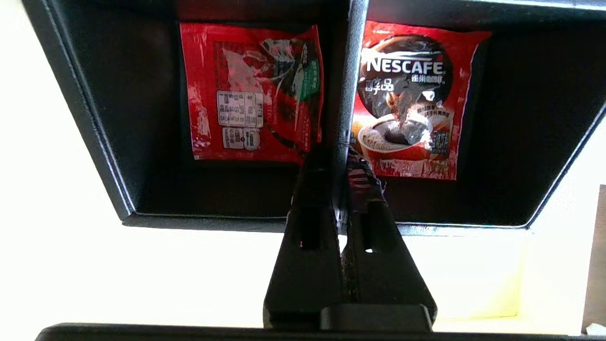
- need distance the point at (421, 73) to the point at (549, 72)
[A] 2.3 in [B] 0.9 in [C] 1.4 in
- A
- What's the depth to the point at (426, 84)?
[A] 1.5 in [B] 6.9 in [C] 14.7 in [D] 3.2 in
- B
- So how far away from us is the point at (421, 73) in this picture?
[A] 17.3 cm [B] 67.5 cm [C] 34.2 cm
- A
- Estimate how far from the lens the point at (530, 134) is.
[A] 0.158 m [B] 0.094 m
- A
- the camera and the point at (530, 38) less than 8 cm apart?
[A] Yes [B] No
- B
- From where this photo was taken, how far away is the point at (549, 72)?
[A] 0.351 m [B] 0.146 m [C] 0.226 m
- B
